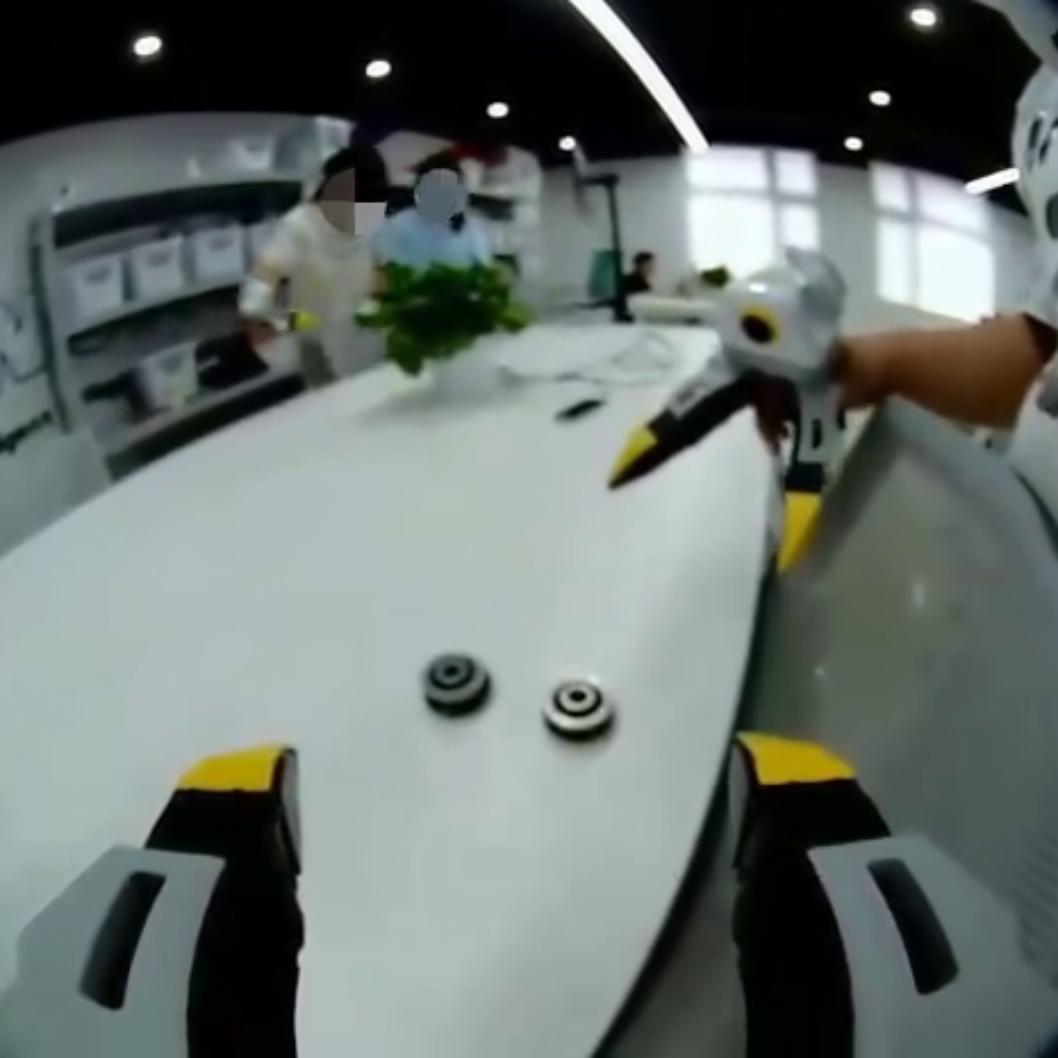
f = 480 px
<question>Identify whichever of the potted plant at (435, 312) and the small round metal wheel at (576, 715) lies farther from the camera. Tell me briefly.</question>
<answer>The more distant is the potted plant.</answer>
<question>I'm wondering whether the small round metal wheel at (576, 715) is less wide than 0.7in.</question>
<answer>No.</answer>
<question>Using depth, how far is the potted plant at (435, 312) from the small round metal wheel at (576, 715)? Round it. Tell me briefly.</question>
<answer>31in or so.</answer>
